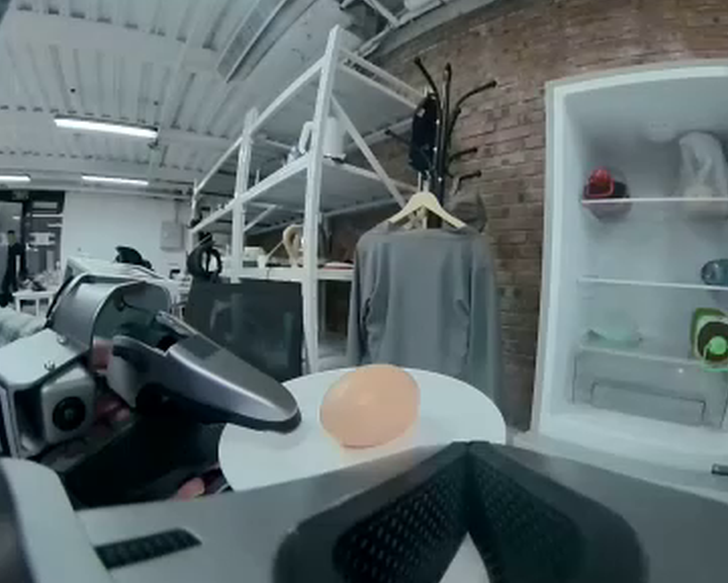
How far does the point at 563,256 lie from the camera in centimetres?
55.9

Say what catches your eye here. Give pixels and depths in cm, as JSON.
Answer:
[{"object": "plate", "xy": [280, 438], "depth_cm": 16.0}, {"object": "fridge", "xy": [662, 379], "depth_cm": 44.7}]

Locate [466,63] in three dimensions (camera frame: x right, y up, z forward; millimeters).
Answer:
(455, 1222, 1365)

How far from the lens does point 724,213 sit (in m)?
0.411

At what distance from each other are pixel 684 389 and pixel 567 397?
287 millimetres

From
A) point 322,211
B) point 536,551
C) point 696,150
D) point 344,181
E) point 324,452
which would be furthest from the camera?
point 322,211

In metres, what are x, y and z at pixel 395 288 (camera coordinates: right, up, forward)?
(0.097, 0.010, 0.981)

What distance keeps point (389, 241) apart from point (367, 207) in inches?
41.14

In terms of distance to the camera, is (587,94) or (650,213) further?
(650,213)

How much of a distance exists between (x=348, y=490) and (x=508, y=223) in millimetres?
1330

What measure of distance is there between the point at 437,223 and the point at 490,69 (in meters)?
0.990

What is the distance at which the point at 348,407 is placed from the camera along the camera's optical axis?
15.8 centimetres

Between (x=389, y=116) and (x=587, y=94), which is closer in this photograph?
(x=587, y=94)

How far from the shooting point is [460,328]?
2.850 feet

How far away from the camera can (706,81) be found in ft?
0.922

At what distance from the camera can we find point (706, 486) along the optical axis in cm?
24.8

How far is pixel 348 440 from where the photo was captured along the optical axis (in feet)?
0.504

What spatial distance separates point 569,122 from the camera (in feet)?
1.805
